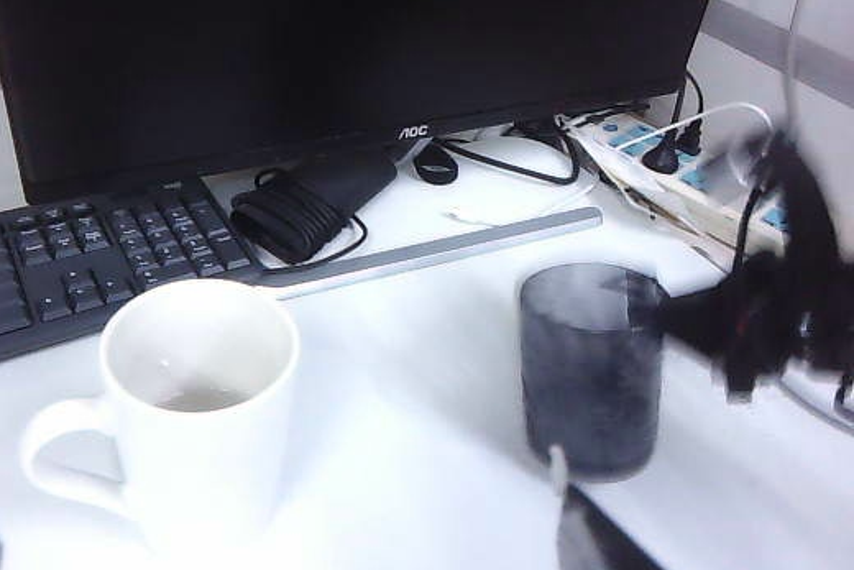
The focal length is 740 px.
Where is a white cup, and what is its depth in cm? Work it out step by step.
Location: (199, 357)
Edges: (125, 517), (245, 287)
Apparent size = sqrt((245 - 125)^2 + (517 - 287)^2) = 259 px
Real size: about 12.5 cm
Depth = focal length * real size / apparent size = 740 * 12.5 / 259 = 35.7 cm
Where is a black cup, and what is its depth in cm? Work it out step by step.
Location: (615, 399)
Edges: (592, 263), (592, 478)
Apparent size = 478 - 263 = 215 px
Real size: about 11.8 cm
Depth = focal length * real size / apparent size = 740 * 11.8 / 215 = 40.6 cm
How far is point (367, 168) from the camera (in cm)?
61.8
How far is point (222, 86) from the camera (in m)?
0.460
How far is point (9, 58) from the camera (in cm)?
39.7
